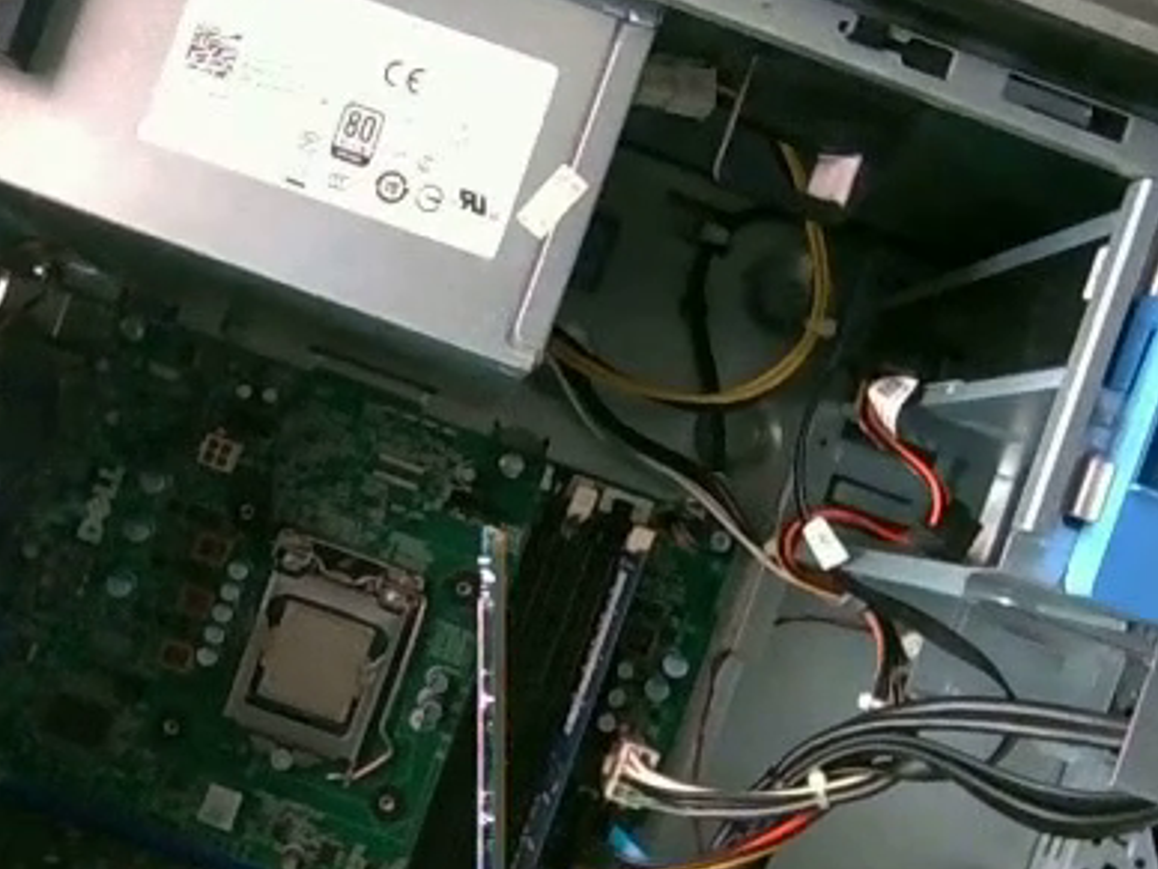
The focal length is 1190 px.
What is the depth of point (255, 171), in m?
0.246
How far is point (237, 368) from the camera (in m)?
0.388
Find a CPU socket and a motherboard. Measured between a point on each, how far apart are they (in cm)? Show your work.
CPU socket: pixel (326, 652), depth ≈ 38.3 cm
Motherboard: pixel (162, 819), depth ≈ 38.8 cm
Offset across the image ≈ 7.8 cm
Depth offset = 38.8 - 38.3 = 0.5 cm
Total distance = sqrt(offset across the image^2 + depth offset^2) = sqrt(7.8^2 + 0.5^2) = 7.8 cm
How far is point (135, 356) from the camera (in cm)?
38.7
